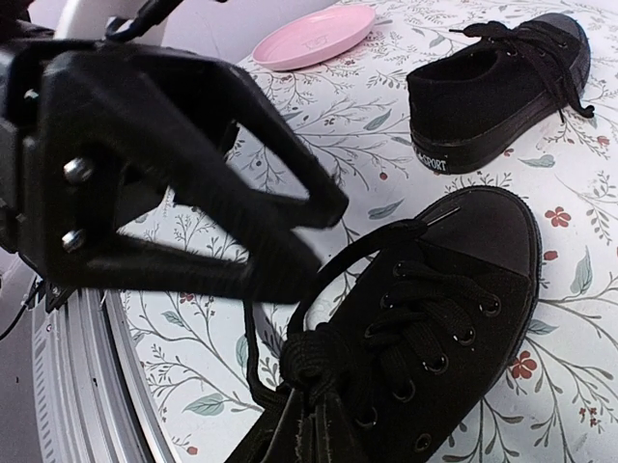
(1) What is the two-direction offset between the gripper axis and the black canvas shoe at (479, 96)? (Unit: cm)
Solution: It's 11.1 centimetres to the right and 8.7 centimetres up.
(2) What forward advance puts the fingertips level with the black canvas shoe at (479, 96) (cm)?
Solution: I'd say 14.2 centimetres.
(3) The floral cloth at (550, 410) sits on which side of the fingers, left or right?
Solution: Right, as far as I can tell.
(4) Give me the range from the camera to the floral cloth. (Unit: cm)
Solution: I'd say 11.1 centimetres.
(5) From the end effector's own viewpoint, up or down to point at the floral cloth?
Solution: Down from the camera's view.
